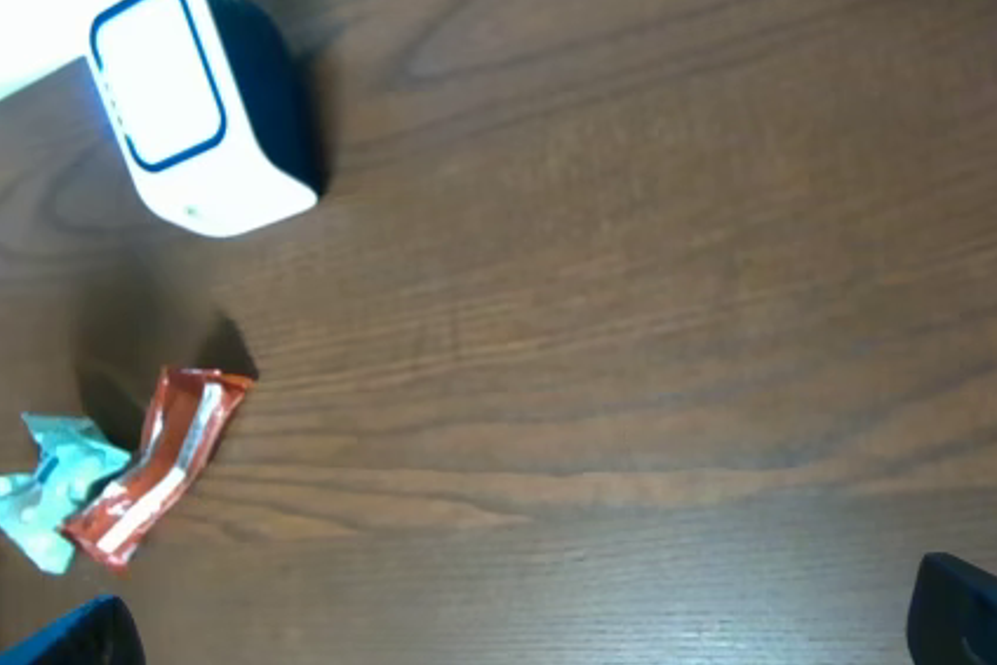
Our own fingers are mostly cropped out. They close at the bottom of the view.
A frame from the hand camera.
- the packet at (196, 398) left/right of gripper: left
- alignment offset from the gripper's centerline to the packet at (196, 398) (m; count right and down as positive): (-0.179, 0.132)
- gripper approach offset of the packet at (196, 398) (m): 0.320
